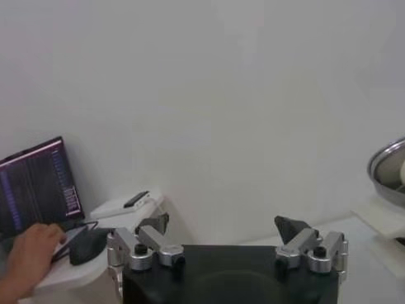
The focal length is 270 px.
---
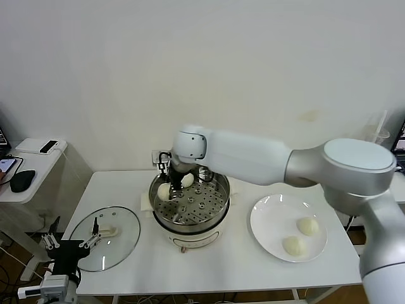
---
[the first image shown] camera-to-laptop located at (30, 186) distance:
32.9 inches
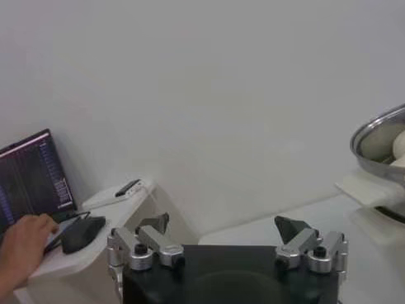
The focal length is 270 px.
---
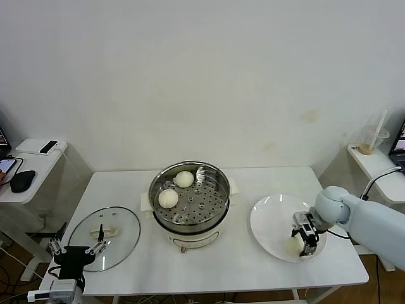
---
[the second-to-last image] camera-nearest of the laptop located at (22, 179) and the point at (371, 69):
the point at (371, 69)
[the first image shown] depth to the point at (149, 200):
28.3 inches
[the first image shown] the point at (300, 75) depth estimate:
24.5 inches
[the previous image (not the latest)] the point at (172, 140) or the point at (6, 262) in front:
the point at (6, 262)
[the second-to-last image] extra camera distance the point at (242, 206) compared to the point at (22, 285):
10.3 inches
